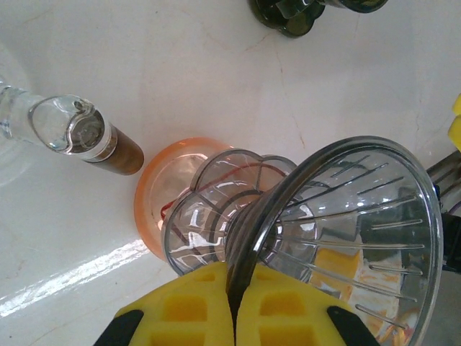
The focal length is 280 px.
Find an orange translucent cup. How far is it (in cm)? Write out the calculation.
Position in the image: (162, 187)
Edges: (141, 239), (198, 137)
Apparent size = sqrt((198 - 141)**2 + (239 - 137)**2) = 117 px
Real size ~ 9.3 cm
Depth = focal length * real size / apparent size = 280 * 9.3 / 117 = 22.3 cm
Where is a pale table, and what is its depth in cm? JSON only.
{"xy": [144, 58], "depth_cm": 20.8}
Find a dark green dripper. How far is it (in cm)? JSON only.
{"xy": [292, 14], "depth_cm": 20.1}
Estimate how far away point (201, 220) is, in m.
0.143
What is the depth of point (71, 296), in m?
0.199
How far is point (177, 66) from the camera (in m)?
0.222
